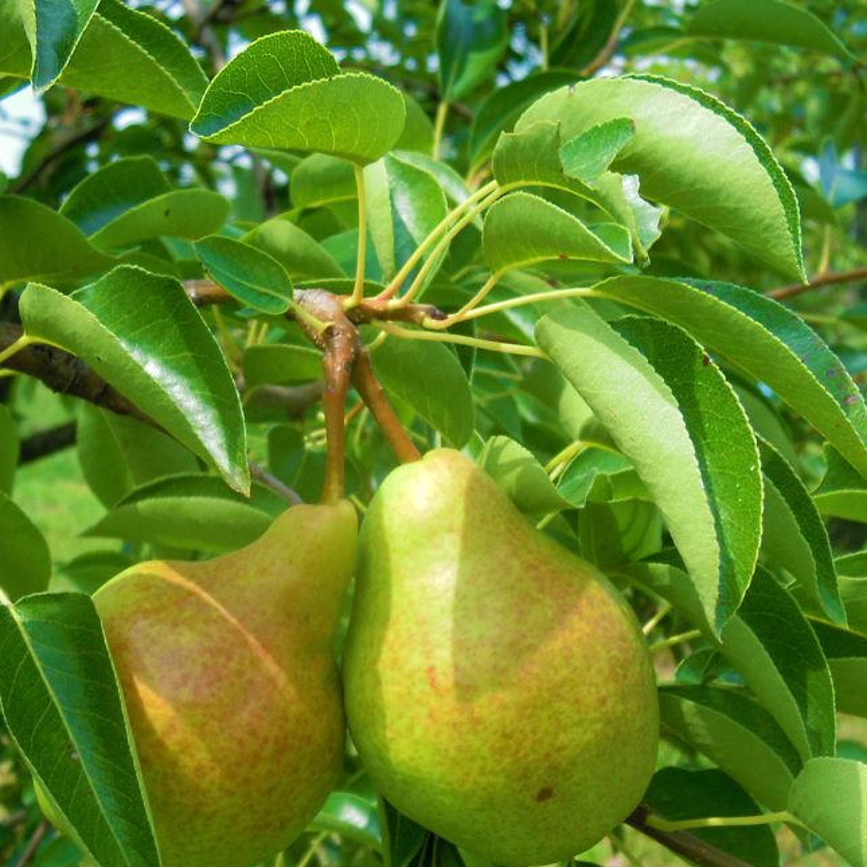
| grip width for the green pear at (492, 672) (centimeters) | 6.6 |
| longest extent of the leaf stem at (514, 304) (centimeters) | 3.9 |
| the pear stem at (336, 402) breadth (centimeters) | 0.5 |
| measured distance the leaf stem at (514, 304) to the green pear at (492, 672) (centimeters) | 8.4 |
